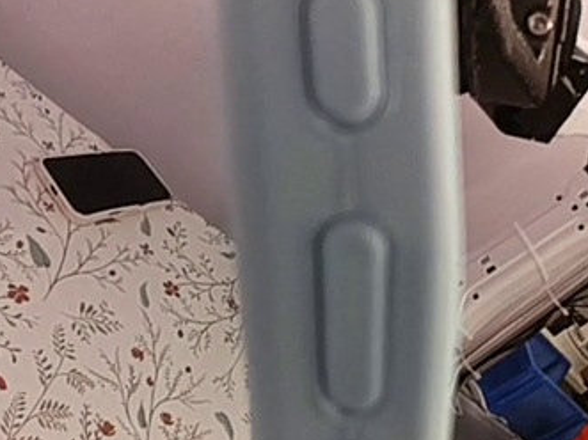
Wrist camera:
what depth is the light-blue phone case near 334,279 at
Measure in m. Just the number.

0.043

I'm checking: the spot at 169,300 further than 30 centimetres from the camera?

yes

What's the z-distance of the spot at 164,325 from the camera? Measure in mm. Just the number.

496

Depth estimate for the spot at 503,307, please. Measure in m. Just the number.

0.488

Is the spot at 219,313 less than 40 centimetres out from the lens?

no

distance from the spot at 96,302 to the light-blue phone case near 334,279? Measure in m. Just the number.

0.446

